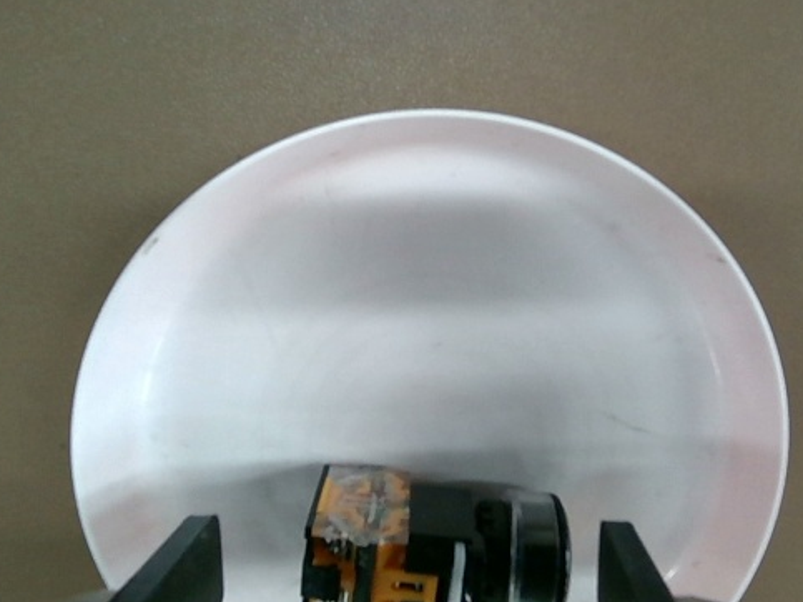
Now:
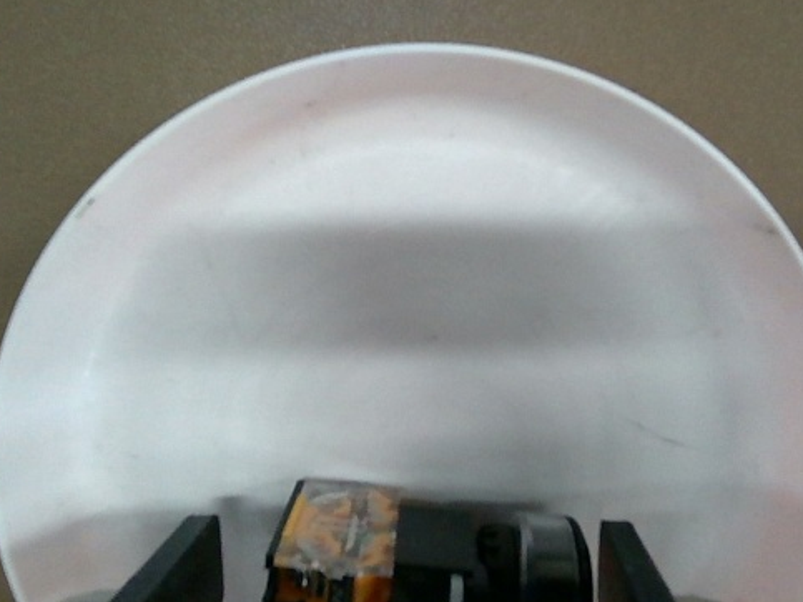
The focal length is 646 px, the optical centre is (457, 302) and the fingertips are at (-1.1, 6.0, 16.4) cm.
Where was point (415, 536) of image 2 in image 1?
[425, 511]
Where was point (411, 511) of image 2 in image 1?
[421, 490]
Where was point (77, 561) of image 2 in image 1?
[139, 527]
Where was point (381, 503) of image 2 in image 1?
[395, 483]
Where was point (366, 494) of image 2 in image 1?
[383, 476]
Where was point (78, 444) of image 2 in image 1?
[141, 437]
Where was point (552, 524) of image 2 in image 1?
[538, 500]
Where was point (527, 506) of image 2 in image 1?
[517, 485]
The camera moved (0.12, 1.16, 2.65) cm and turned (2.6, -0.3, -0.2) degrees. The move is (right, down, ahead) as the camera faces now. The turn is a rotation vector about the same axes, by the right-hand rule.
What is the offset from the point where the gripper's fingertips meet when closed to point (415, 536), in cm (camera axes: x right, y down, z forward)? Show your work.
Same point in image 1: (425, 511)
Lens distortion: small
Without the rotation = (425, 511) rotated by (-2.6, 0.3, 0.2) degrees = (427, 544)
Shift in x = 427 - 415 = 12 px
Pixels from centre = 427 - 457 = -30 px
Depth = (focal length * move right - pixels from centre * move ahead) / shift = (646 * 0.12 - (-30) * 2.65) / 12 = (77.52 - (-79.5)) / 12 = 157.02 / 12 = 13.1 cm
Right of the camera = (x - centre x) * depth / focal length = (415 - 457) * 13.1 / 646 = -0.9 cm
Down from the camera = (y - centre y) * depth / focal length = (536 - 302) * 13.1 / 646 = 4.7 cm
Offset = (right, down, depth) - fingertips = (-0.9, 4.7, 13.1) - (-1.1, 6.0, 16.4) = (0.2, -1.3, -3.3) cm
Would the fingertips close on that exact spot? maybe
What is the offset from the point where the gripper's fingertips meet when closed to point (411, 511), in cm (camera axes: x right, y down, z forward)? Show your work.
Same point in image 1: (421, 490)
Lens distortion: small
Without the rotation = (421, 490) rotated by (-2.6, 0.3, 0.2) degrees = (423, 522)
Shift in x = 423 - 411 = 12 px
Pixels from centre = 423 - 457 = -34 px
Depth = (focal length * move right - pixels from centre * move ahead) / shift = (646 * 0.12 - (-34) * 2.65) / 12 = (77.52 - (-90.1)) / 12 = 167.62 / 12 = 14.0 cm
Right of the camera = (x - centre x) * depth / focal length = (411 - 457) * 14.0 / 646 = -1.0 cm
Down from the camera = (y - centre y) * depth / focal length = (511 - 302) * 14.0 / 646 = 4.5 cm
Offset = (right, down, depth) - fingertips = (-1.0, 4.5, 14.0) - (-1.1, 6.0, 16.4) = (0.1, -1.5, -2.4) cm
Would the fingertips close on that exact spot? maybe
